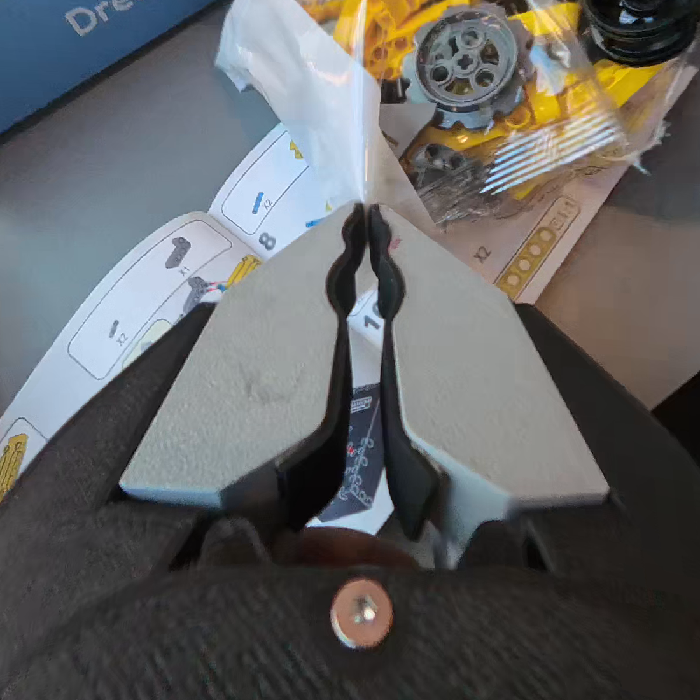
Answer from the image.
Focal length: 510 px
Can you tell if the point at (144, 473) is more than 2 in away from the camera? Answer in JSON.
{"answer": true}
Which is closer to the camera if you compare the point at (227, 221) and the point at (316, 364)? Answer in JSON.
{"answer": "point at (316, 364)"}
How far away does the point at (182, 405) sit from the point where this was shot, in inches? Answer in JSON.
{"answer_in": 3.1}
What is the depth separation between the point at (566, 490) and the point at (4, 104), the farther of the two, in inches? Answer in JSON.
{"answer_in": 5.2}
